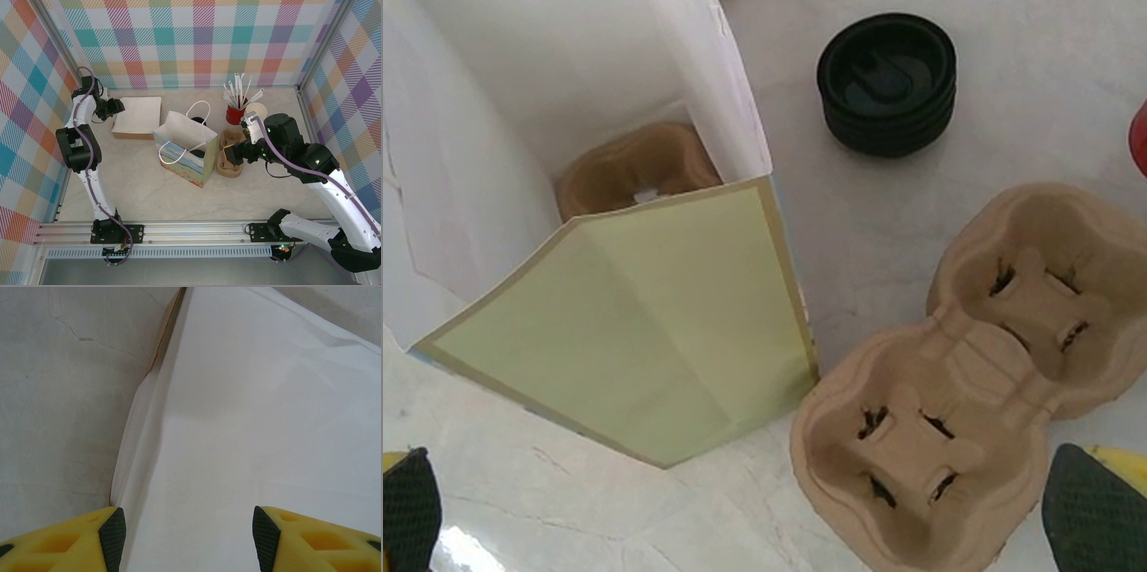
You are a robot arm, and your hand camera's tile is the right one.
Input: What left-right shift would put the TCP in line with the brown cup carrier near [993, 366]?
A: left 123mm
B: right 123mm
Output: B
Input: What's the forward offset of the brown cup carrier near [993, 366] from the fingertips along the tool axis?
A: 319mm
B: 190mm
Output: B
